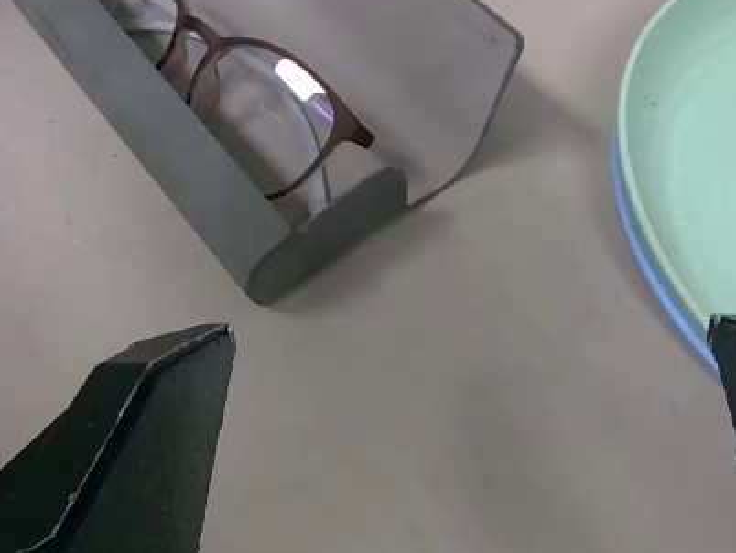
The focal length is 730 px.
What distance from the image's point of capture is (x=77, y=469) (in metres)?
0.065

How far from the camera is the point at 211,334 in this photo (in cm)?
9.7

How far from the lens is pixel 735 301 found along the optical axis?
21.5 cm

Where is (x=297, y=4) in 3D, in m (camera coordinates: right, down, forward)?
(-0.027, -0.106, 0.279)

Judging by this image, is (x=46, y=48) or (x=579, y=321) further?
(x=46, y=48)

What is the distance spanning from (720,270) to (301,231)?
0.130 m

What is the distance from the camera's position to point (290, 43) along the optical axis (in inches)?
10.67

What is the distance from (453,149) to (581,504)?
12.1 centimetres

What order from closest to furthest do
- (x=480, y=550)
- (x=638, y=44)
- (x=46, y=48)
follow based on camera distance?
(x=480, y=550)
(x=638, y=44)
(x=46, y=48)

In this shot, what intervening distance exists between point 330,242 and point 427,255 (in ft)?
0.102

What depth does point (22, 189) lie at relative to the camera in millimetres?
246

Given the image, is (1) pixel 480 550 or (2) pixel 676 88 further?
(2) pixel 676 88

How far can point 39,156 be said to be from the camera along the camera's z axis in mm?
252

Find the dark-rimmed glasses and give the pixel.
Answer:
(222, 79)

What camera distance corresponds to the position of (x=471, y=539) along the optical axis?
18.9cm

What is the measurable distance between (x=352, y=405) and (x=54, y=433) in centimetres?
14.0

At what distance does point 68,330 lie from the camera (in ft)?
0.727

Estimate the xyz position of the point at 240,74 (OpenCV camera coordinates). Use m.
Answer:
(-0.045, -0.073, 0.259)
